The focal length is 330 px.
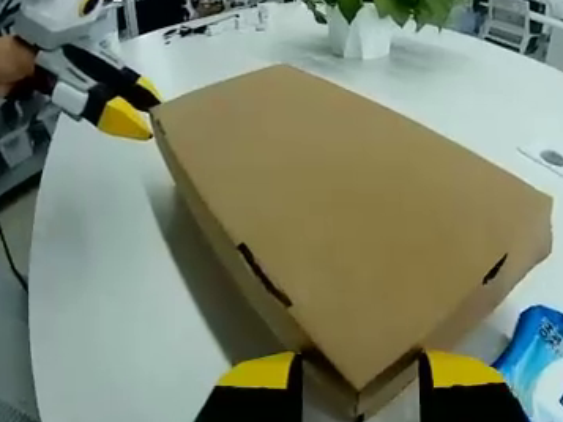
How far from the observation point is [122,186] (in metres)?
0.36

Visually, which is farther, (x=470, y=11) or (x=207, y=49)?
(x=470, y=11)

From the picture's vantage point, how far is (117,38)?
117.0 centimetres

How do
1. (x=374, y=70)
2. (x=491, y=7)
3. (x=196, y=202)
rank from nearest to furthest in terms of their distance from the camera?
(x=196, y=202) → (x=374, y=70) → (x=491, y=7)

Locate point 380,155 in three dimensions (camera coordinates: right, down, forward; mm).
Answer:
(56, -32, 180)

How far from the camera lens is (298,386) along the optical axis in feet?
0.31

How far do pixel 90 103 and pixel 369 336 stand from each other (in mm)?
259

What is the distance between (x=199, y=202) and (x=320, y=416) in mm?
139

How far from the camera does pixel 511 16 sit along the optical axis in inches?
84.22

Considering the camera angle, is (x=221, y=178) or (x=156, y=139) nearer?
(x=221, y=178)

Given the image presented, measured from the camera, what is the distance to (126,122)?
0.802 ft

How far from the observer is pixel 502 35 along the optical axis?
2298 mm

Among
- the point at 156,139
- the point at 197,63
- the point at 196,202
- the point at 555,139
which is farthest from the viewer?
the point at 197,63

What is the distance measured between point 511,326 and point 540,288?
4.8 cm

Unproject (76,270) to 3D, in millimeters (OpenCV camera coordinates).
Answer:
(-201, 54, 272)

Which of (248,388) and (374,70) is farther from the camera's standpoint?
(374,70)

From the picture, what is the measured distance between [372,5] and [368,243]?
0.58m

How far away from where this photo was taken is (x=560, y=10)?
307.4 cm

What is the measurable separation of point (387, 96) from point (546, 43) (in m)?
3.09

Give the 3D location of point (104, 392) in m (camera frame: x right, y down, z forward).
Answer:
(-0.132, 0.122, 0.183)

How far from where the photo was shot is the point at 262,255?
0.450 ft

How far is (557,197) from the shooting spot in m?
0.26

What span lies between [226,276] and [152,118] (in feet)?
0.52
